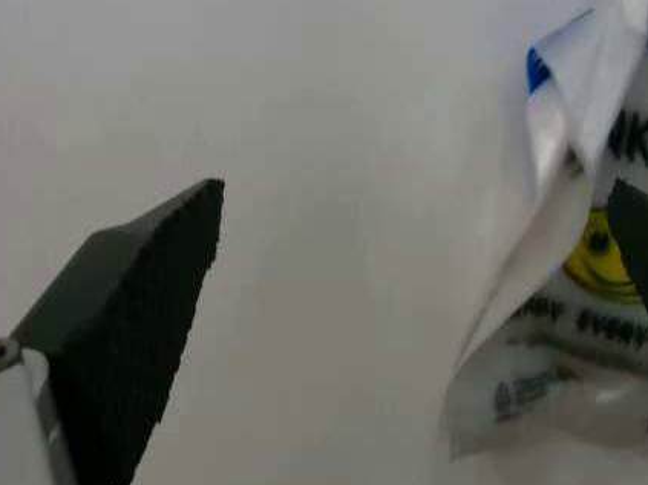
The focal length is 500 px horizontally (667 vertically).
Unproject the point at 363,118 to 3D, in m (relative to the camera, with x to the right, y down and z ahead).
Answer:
(0.038, -0.086, 0.455)

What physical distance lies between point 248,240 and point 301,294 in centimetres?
6.5

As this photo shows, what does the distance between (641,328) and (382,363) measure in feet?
0.823

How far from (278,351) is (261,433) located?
0.256 ft

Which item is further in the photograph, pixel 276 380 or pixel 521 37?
pixel 276 380

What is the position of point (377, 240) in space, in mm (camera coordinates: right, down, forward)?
(54, -1, 485)

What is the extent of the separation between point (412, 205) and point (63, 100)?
0.333 meters

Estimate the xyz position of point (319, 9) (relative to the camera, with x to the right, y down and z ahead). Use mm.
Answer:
(-3, -155, 433)

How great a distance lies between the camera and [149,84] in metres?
0.465

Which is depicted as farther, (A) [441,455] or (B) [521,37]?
(A) [441,455]

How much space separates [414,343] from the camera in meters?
0.510

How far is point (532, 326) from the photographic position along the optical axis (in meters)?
0.482

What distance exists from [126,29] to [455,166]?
12.35 inches

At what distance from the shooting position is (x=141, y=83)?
1.526ft

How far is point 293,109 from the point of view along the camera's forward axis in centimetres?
45.9

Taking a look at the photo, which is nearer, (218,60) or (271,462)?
(218,60)

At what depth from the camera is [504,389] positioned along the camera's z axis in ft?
1.569

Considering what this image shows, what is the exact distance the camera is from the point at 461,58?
43.3 centimetres

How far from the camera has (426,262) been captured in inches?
19.14

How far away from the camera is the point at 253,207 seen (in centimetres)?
48.7

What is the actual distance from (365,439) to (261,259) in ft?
0.614
